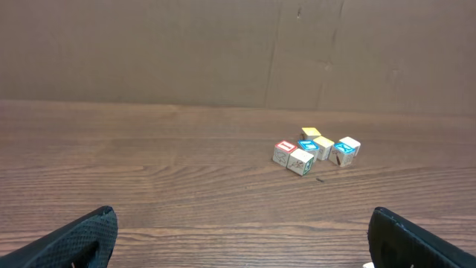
How far do the arm's fingertips sit from the pale block located at <300, 163>? Round it. Reply in plain English. 12 inches away.
what sideways move puts the gripper in line with the dog block located at <343, 152>? Round it. Reply in plain English. Approximately 7 inches right.
How much approach distance remains between the fingertips and the dog block located at <343, 152>? Round it. Reply in plain English. 12 inches along the approach axis.
